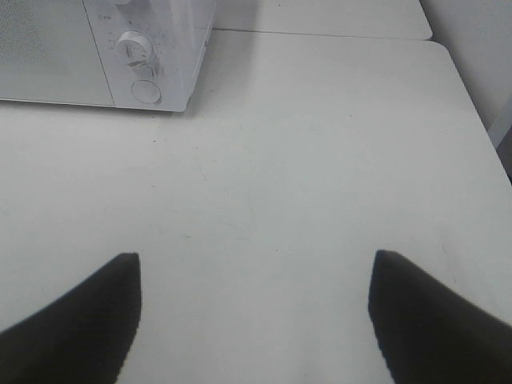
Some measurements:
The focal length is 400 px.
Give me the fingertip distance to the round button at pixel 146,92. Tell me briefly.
About 17 in.
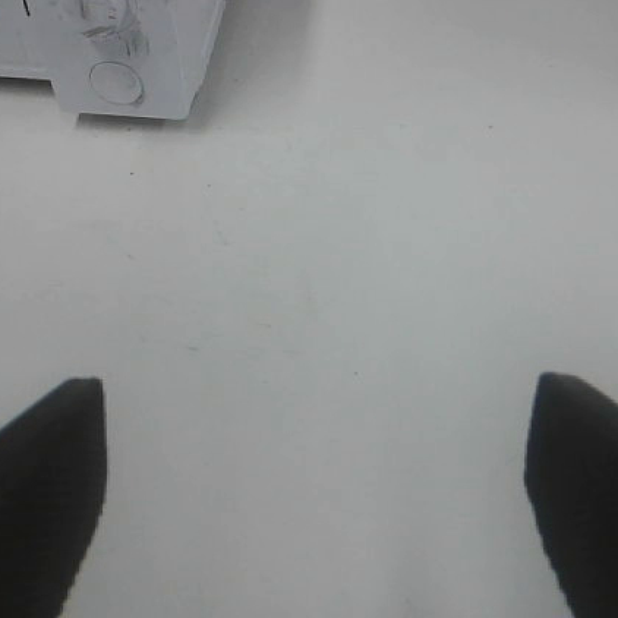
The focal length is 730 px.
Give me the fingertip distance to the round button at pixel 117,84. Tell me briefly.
About 17 in.
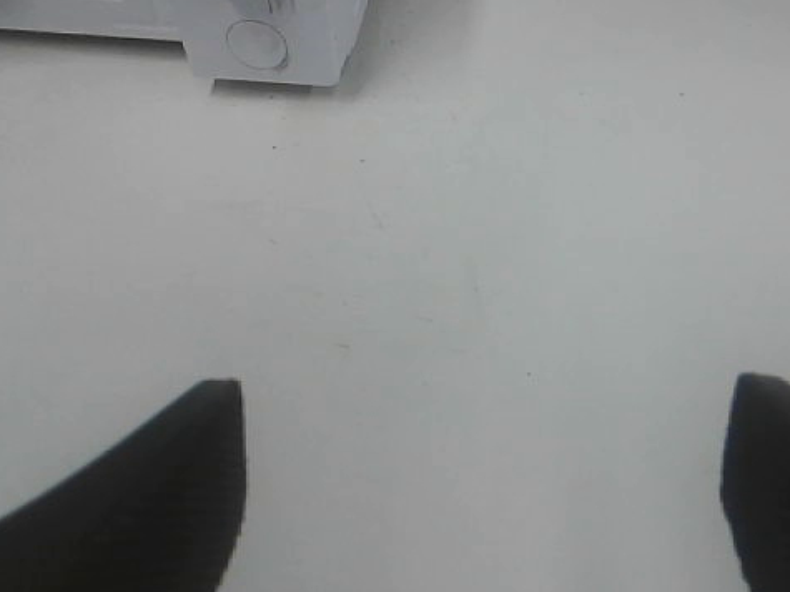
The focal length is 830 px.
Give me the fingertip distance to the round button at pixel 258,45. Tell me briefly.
About 17 in.
